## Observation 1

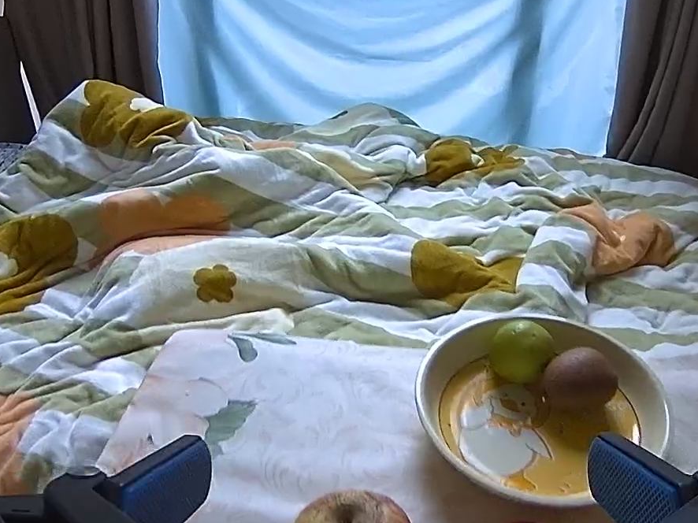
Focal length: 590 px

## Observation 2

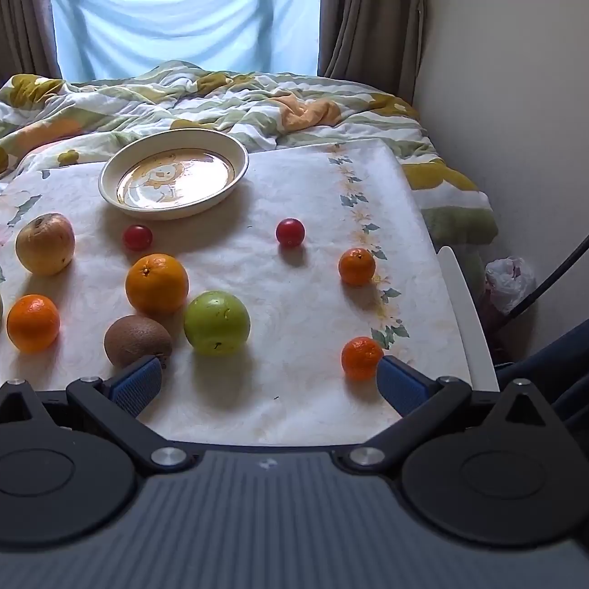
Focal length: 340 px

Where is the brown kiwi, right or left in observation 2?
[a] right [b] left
b
